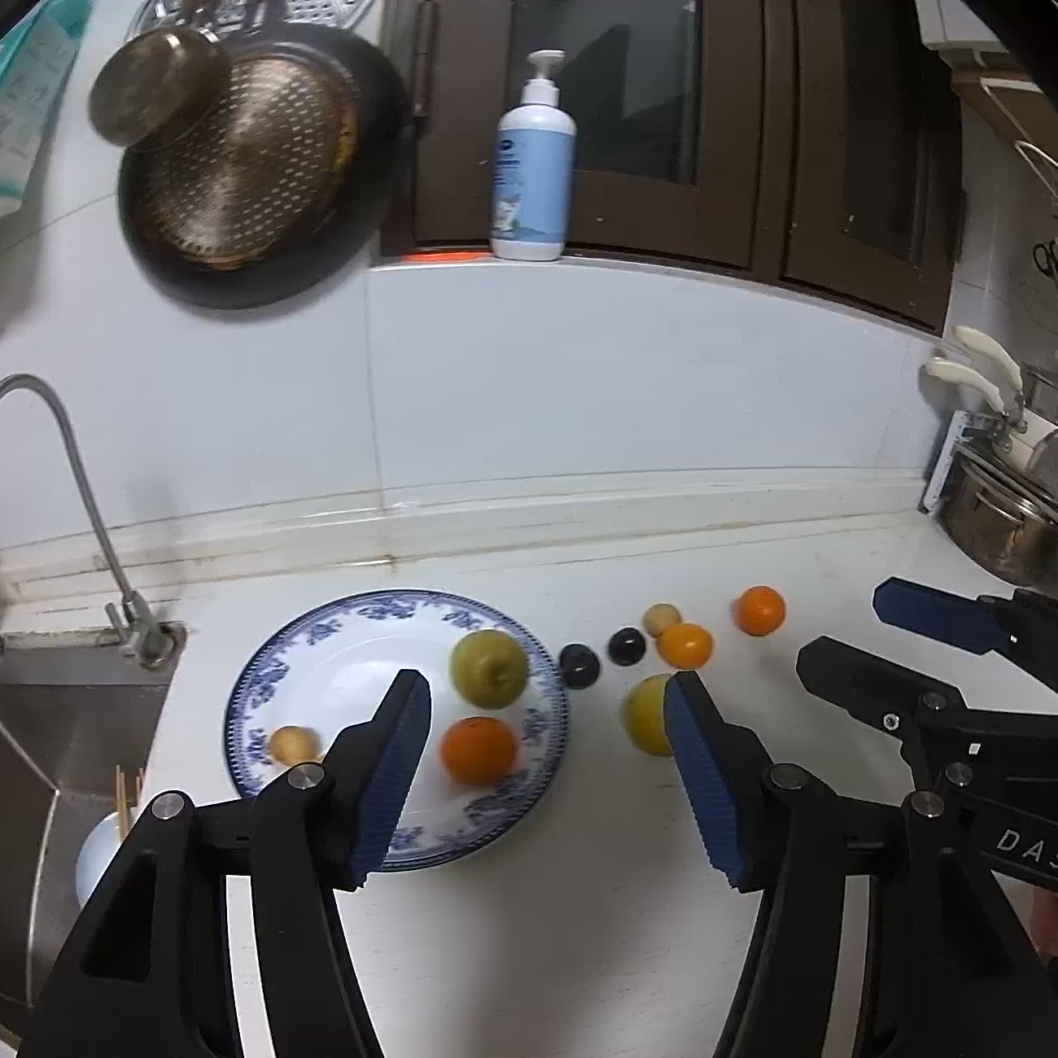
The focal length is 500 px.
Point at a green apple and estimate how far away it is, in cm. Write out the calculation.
Pixel: (490, 668)
Opposite edges: (451, 650), (525, 687)
Apparent size = √((525 - 451)² + (687 - 650)²) = 83 px
Physical size ≈ 5.0 cm
Distance from the camera = focal length × physical size / apparent size = 500 × 5.0 / 83 = 30.1 cm
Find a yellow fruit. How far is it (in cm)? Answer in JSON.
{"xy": [647, 717], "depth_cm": 26.7}
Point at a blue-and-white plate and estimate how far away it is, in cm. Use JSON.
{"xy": [309, 652], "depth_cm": 32.3}
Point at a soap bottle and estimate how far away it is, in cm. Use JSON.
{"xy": [533, 163], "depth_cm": 28.9}
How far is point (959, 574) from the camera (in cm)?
46.5
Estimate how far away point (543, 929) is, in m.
0.192
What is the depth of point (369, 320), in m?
0.327
